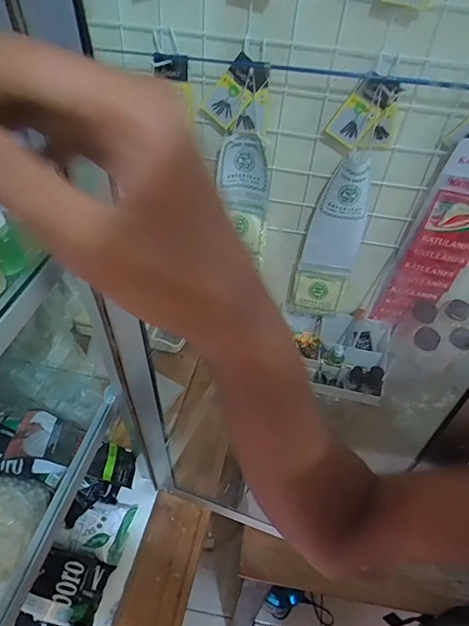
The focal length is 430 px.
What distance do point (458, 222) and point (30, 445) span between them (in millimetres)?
675

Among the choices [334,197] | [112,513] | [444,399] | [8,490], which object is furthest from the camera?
[444,399]

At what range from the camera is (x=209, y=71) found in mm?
598

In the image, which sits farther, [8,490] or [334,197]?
[334,197]

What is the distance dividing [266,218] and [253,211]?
0.090 feet

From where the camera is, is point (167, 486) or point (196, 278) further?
point (167, 486)

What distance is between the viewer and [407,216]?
27.43 inches

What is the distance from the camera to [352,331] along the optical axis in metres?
0.88

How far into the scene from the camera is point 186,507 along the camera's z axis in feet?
2.07

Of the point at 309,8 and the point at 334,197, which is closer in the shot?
the point at 309,8

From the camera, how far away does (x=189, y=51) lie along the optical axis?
58.8 centimetres

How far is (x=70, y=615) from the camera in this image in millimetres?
468

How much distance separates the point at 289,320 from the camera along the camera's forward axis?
2.978ft

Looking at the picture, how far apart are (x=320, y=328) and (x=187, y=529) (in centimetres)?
44.9

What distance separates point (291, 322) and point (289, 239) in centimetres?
19.1

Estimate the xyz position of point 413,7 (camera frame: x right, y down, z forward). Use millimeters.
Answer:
(201, -344, 486)

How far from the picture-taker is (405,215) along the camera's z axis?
69.7 cm

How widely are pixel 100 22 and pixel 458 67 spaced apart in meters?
0.46

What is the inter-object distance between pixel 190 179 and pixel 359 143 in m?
0.56

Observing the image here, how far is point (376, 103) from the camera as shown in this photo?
57.4 cm

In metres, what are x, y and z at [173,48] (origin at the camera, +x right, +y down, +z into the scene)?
(-0.083, -0.361, 0.589)

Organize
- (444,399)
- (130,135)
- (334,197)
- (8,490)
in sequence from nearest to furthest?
(130,135) → (8,490) → (334,197) → (444,399)

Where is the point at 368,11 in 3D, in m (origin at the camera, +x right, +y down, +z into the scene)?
(0.160, -0.359, 0.515)
